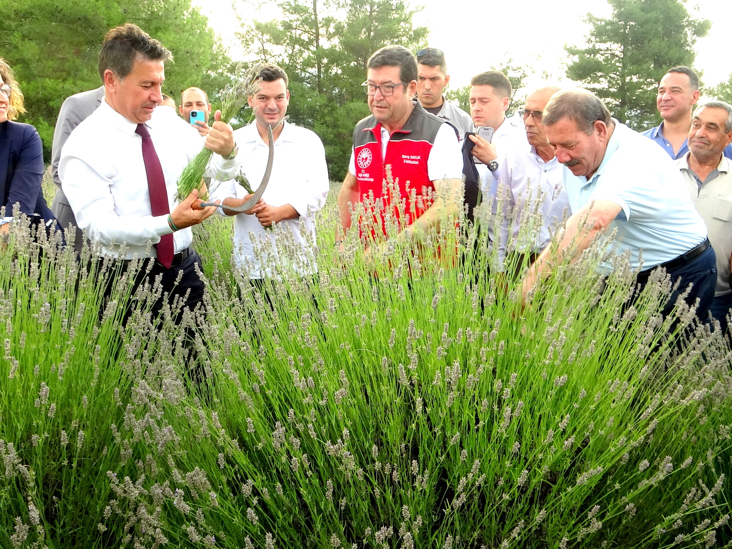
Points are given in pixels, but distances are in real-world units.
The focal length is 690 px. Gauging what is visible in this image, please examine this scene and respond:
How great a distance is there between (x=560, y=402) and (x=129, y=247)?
223 cm

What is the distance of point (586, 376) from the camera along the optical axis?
203cm

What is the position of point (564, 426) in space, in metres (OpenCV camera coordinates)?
(0.50, 0.38, 1.71)

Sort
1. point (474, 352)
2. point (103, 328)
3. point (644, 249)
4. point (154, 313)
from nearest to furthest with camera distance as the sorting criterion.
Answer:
point (474, 352)
point (103, 328)
point (644, 249)
point (154, 313)

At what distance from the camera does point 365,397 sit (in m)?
2.09

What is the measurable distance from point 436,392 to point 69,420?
119 centimetres

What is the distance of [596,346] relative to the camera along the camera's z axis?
2187 millimetres

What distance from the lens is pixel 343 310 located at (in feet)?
7.68

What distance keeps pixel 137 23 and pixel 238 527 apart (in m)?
23.5

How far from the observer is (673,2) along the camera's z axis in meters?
34.0

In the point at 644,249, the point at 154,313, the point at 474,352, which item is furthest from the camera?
the point at 154,313

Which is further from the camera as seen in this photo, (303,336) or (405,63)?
(405,63)

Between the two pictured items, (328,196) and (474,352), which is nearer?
(474,352)

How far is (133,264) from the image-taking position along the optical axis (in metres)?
2.67

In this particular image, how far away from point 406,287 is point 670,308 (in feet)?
6.26

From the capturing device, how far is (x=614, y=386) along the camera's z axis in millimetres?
1834

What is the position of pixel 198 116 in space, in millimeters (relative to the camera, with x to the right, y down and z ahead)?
(-1133, -1076, 4691)

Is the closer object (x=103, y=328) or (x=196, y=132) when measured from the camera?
(x=103, y=328)

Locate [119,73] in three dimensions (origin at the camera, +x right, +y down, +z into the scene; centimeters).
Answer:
(-117, -96, 330)

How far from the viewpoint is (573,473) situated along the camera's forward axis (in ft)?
6.14

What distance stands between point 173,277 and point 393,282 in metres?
1.66

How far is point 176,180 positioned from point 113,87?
1.75 feet

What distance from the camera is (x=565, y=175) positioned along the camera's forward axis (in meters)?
3.58
